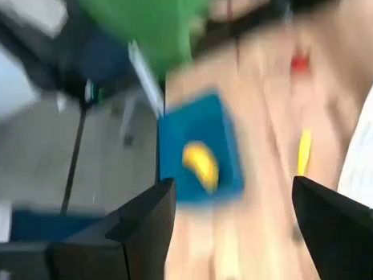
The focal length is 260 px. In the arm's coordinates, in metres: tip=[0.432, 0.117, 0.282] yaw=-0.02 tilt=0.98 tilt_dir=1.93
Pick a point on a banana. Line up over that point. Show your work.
Banana: at (199, 165)
Going straight down, the gripper lands at: (330, 256)
Error right in the picture: about -0.172 m
Error up in the picture: about 0.148 m
Picture right, in the arm's axes = (cos(yaw), sin(yaw)) = (cos(-0.02), sin(-0.02)) = (1.000, -0.020)
Picture up, in the arm's axes = (-sin(yaw), cos(yaw)) = (0.020, 1.000)
Move = error right * picture right + error up * picture up = -0.172 * (1.000, -0.020) + 0.148 * (0.020, 1.000) = (-0.169, 0.151) m
New position = tip + move = (0.432, 0.117) + (-0.169, 0.151) = (0.263, 0.268) m
Distance to move = sqrt((-0.169)^2 + 0.151^2) = 0.227 m
Already lined up (within 0.02 m)? 0.227 >= 0.02, so no
